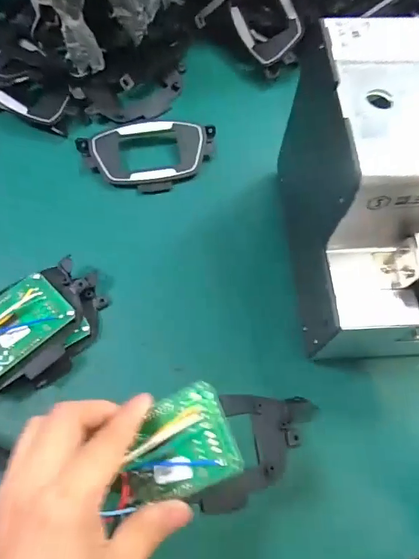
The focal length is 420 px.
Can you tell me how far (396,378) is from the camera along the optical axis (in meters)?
0.31

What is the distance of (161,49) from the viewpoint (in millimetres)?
415

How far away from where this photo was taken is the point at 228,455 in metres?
0.22

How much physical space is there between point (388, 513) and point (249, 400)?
11.9 centimetres

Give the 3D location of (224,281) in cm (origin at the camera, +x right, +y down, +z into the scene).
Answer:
(1.3, 0.2, 34.8)

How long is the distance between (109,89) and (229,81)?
0.393ft

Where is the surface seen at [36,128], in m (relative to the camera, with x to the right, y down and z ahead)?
(-0.161, -0.141, 0.390)

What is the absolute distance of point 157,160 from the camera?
0.38 meters

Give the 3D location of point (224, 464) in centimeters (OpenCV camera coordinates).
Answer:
(0.8, 9.7, 21.7)

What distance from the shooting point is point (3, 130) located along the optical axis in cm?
39.2

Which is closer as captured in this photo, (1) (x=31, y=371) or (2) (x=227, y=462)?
(2) (x=227, y=462)

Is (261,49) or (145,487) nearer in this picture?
(145,487)

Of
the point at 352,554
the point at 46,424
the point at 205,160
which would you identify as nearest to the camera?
the point at 46,424

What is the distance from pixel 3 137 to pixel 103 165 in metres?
0.10

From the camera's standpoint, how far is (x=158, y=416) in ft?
0.77

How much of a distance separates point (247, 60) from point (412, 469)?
393 millimetres

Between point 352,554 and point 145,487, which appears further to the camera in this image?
point 352,554

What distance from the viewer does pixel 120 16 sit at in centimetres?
34.9

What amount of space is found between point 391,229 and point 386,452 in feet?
0.53

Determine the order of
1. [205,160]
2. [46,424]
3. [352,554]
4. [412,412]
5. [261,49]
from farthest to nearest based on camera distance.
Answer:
[261,49] > [205,160] > [412,412] > [352,554] > [46,424]

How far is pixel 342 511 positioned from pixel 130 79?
0.40m

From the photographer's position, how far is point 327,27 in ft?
0.80

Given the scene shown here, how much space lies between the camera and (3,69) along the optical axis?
1.263ft
